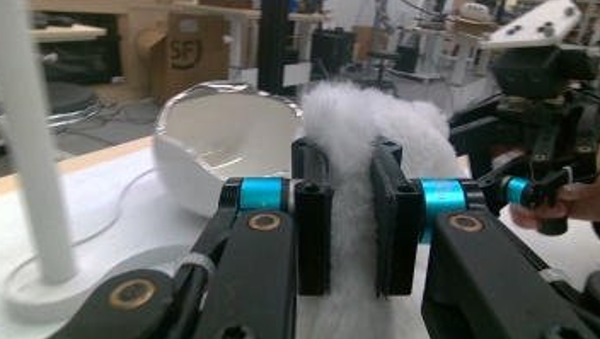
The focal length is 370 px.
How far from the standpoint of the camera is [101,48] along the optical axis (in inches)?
97.25

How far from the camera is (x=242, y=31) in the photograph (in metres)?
2.232

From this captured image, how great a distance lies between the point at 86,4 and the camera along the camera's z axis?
222.0cm

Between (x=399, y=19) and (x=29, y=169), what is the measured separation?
13.219 feet

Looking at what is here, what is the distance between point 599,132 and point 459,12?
3.271m

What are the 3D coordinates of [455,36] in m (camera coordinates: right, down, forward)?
(1.213, -1.034, 2.814)

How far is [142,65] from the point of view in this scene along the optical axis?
8.519ft

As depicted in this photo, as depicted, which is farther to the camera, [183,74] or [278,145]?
[183,74]

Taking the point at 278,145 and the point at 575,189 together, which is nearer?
the point at 575,189

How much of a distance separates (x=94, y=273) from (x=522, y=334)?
268 millimetres

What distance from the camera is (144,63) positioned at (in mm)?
2602

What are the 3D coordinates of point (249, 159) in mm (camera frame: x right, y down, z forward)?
(-49, -10, 368)

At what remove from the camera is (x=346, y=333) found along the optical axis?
8.7 cm

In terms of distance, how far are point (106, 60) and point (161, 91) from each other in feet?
1.335

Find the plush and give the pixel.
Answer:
(375, 120)

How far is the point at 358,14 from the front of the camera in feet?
12.137

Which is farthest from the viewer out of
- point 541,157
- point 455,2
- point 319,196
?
point 455,2

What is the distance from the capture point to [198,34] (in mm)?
2393
